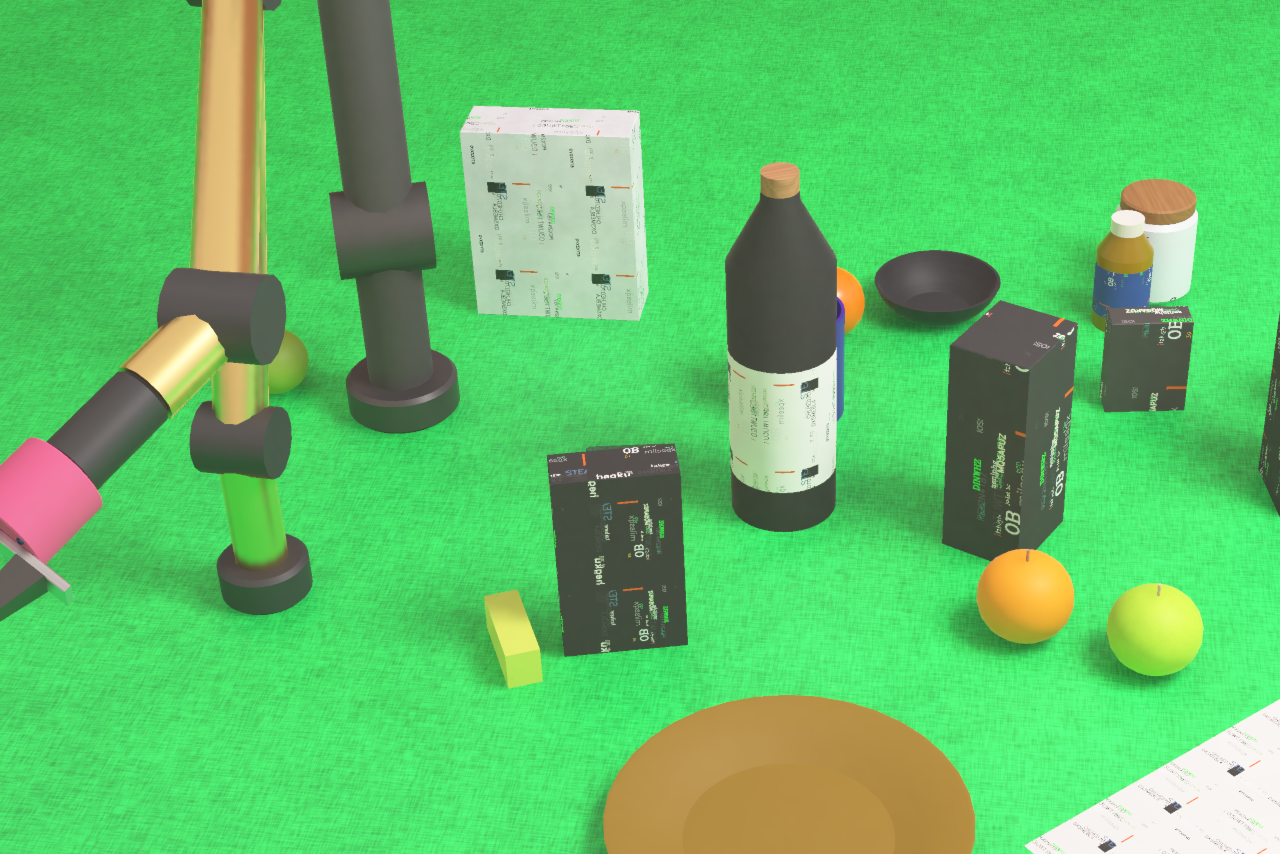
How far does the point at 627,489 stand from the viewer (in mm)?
1582

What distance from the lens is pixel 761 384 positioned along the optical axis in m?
1.71

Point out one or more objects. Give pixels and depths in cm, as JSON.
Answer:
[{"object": "block", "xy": [513, 639], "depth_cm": 163.4}, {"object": "box", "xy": [1008, 430], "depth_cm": 166.2}]

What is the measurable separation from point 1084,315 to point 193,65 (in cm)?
118.8

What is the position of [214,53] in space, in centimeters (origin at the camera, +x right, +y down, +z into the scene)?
(-29.2, -25.6, 147.8)

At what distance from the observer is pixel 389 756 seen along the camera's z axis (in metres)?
1.58

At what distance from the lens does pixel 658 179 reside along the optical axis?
2.33 m

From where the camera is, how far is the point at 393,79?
180.8cm

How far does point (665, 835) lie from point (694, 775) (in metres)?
0.06

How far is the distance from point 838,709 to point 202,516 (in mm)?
602

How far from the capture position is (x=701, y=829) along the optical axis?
4.901 ft

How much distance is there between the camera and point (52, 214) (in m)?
2.33

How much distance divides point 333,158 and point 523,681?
954 mm

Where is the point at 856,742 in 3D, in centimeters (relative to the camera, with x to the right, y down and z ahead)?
(15.6, 22.7, 154.8)

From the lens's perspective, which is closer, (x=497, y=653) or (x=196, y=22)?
(x=497, y=653)

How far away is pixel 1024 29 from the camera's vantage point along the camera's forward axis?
8.596 feet

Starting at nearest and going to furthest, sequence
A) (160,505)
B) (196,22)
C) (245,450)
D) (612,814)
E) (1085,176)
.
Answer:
(612,814) → (245,450) → (160,505) → (1085,176) → (196,22)

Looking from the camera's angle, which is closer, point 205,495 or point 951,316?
point 205,495
